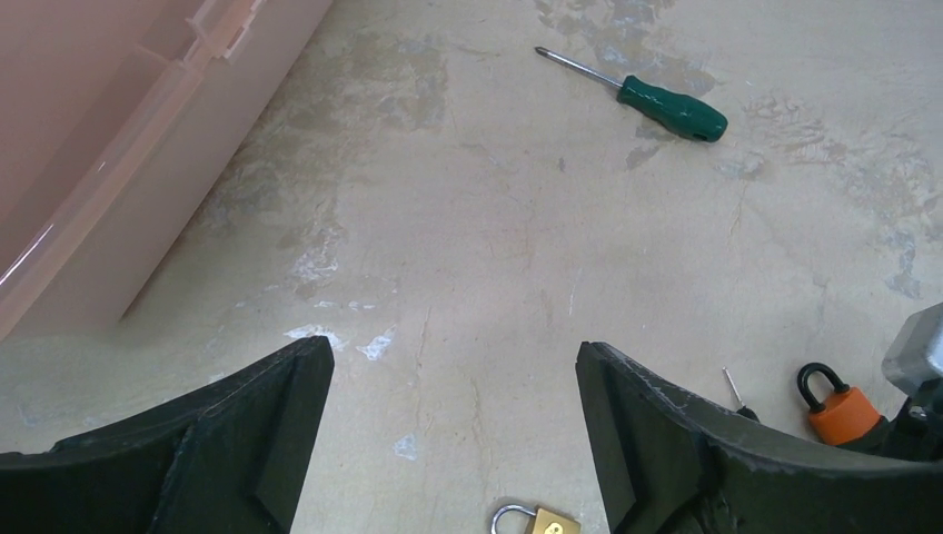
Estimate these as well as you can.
Prompt: Would you say the padlock located at (x=843, y=417) is wider than 8 centimetres?
Response: No

Prompt: Estimate, in the real 3D scene, the distance from the padlock located at (x=843, y=417) to the green screwdriver located at (x=685, y=116).
Response: About 24.9 centimetres apart.

Prompt: i need the depth for the green screwdriver located at (x=685, y=116)
Response: I'd say 36.6 centimetres.

Prompt: Report the depth value at the padlock located at (x=843, y=417).
Response: Roughly 34.1 centimetres from the viewpoint.

